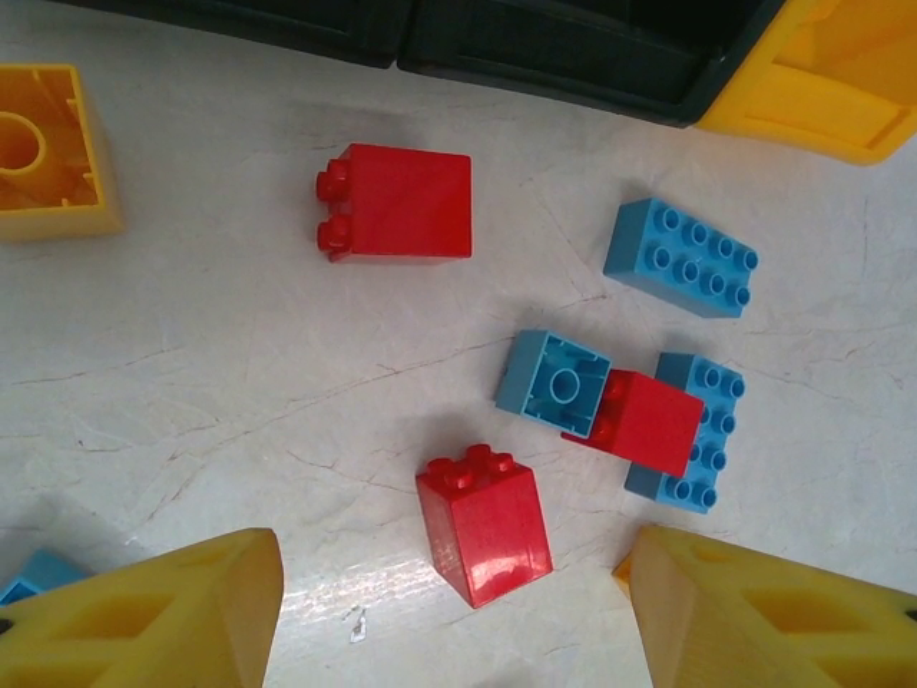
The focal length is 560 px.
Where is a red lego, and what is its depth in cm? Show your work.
Location: (479, 500)
Opposite edges: (468, 448), (500, 595)
Size in pixels = sqrt((500 - 468)^2 + (595 - 448)^2) = 150 px
Actual size ≈ 5.0 cm
Depth = focal length * actual size / size in pixels = 560 * 5.0 / 150 = 18.7 cm
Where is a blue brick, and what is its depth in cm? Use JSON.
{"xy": [666, 254], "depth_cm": 22.2}
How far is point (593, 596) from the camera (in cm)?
24.1
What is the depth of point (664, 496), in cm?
23.1
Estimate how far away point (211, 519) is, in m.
0.18
